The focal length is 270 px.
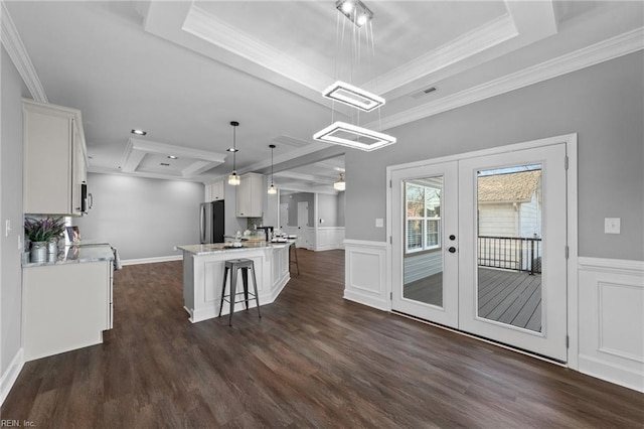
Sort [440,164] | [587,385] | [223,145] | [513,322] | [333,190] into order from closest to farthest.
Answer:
1. [587,385]
2. [513,322]
3. [440,164]
4. [223,145]
5. [333,190]

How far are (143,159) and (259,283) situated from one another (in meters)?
4.23

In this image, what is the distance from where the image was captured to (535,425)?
171 cm

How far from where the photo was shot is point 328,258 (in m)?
8.71

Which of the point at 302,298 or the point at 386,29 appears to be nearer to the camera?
the point at 386,29

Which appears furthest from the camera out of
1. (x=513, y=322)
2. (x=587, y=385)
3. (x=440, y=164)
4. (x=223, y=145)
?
(x=223, y=145)

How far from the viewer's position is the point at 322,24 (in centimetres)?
210

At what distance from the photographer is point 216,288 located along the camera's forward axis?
3.59 metres

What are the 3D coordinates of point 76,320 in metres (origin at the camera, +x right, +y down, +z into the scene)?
(-2.40, 1.04, 2.67)

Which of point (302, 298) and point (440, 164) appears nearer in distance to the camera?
point (440, 164)

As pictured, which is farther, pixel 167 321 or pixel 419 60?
pixel 167 321

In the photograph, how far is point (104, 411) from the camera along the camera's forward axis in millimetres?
1823

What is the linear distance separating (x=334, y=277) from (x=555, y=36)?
492cm

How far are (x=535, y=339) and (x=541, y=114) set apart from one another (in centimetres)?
209

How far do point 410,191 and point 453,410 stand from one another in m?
2.37

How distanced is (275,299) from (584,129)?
407 centimetres

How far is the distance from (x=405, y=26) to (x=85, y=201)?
4.06 metres

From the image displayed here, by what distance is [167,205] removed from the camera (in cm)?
789

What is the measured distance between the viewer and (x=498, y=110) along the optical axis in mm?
2781

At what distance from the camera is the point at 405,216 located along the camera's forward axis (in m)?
3.58

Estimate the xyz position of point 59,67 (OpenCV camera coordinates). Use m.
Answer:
(-2.41, -1.35, 2.51)

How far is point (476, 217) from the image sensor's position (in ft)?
9.65

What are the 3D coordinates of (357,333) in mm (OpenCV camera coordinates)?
(399, 1330, 3037)
